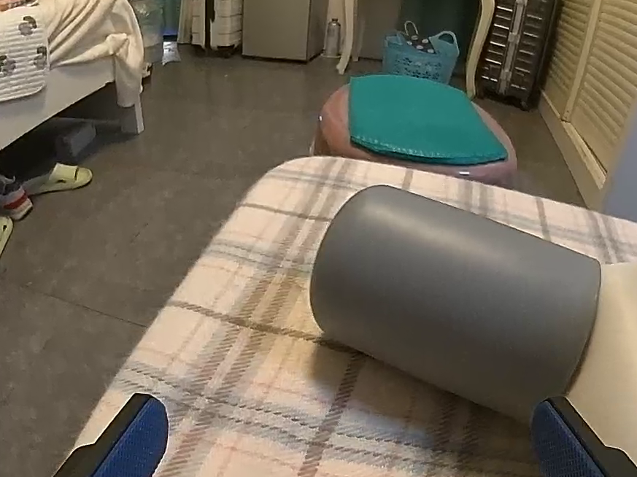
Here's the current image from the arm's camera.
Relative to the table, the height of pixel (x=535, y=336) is 5.6 cm.
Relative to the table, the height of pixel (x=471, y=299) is 5.8 cm.
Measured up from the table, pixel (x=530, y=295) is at 6.3 cm.
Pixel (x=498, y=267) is 6.5 cm above the table.
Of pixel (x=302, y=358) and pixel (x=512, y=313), pixel (x=512, y=313) is higher.
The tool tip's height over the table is 4.1 cm.
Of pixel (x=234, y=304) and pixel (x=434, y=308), pixel (x=234, y=304) is lower.
